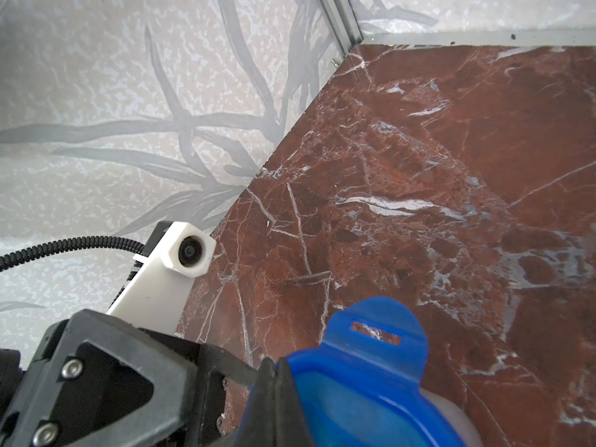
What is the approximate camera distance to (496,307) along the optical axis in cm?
19.4

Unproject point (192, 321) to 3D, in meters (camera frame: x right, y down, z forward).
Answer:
(-0.158, 0.136, 0.358)

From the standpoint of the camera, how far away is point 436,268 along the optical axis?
224 millimetres

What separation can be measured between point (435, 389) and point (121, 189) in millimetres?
455

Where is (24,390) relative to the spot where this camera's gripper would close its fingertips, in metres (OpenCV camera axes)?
(-0.112, 0.018, 0.004)

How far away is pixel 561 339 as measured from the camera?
0.173m

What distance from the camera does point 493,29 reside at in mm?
307

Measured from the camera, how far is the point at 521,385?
172mm

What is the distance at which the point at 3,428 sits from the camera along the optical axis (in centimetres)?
8.9

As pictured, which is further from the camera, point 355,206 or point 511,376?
point 355,206

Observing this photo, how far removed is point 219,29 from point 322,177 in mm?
251

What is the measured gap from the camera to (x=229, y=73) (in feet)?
1.269

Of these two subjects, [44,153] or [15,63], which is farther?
[44,153]

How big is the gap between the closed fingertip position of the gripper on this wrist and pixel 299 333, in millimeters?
178

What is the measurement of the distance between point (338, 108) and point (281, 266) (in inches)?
9.10

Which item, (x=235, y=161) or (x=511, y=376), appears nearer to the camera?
(x=511, y=376)

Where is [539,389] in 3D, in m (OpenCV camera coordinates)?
(0.145, 0.094, 0.168)

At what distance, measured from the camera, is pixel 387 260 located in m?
0.249

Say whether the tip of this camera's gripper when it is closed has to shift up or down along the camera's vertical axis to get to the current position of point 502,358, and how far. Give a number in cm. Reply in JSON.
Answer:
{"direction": "down", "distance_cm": 3.2}

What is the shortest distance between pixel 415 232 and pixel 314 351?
7.29 inches

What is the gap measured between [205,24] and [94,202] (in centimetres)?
29.7

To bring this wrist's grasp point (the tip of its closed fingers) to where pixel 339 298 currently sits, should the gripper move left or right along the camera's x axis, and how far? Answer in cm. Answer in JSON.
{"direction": "right", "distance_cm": 4.9}

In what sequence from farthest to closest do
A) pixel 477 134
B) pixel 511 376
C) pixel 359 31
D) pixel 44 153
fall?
pixel 359 31, pixel 44 153, pixel 477 134, pixel 511 376

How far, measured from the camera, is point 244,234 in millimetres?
376

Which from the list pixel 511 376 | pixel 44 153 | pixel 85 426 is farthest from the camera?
pixel 44 153

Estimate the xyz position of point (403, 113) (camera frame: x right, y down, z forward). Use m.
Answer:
(0.122, -0.121, 0.311)

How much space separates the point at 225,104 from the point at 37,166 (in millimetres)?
277
